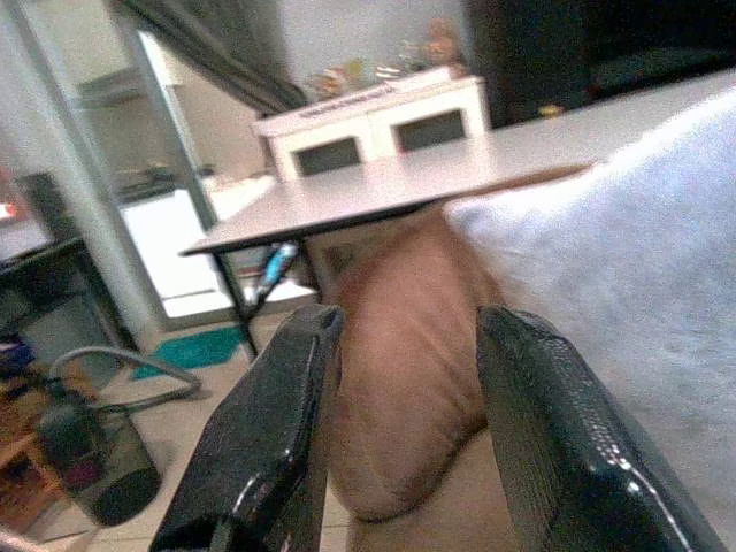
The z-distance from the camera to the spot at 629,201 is 21.9 cm.
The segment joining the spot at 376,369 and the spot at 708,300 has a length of 47.1 cm.
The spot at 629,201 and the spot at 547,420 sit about 19.2 cm from each other.
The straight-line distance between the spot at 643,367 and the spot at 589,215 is 7.9 cm.
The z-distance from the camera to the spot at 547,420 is 6.4 cm.
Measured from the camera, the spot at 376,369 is 63.9 cm away.
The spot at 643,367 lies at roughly 22.7 cm from the camera.
